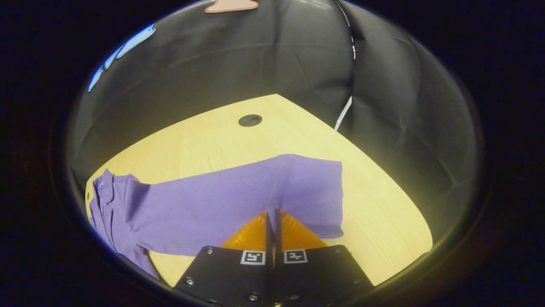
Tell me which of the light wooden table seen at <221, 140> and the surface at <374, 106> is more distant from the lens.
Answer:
The surface at <374, 106>
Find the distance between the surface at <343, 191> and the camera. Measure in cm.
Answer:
14.3 cm
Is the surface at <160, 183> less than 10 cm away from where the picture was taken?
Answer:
No
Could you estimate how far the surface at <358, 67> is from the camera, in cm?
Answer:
27.9 cm
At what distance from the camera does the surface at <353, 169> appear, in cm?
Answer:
16.3 cm
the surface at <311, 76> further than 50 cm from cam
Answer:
No
